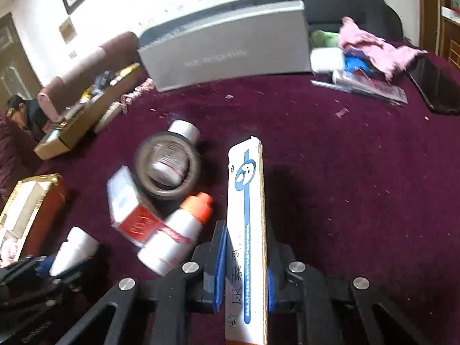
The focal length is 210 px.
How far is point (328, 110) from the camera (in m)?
0.220
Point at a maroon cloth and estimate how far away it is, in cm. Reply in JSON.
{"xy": [388, 195], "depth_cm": 13.7}
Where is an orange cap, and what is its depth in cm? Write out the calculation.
Pixel: (197, 206)
Edge pixels: (188, 196), (211, 213)
Apparent span = √((211 - 188)² + (213 - 196)²) = 29 px
Actual span ≈ 2.2 cm
Depth = focal length × actual span / apparent span = 210 × 2.2 / 29 = 15.9 cm
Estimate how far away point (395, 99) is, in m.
0.203
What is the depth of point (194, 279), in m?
0.073
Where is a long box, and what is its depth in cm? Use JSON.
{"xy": [246, 311], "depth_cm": 7.5}
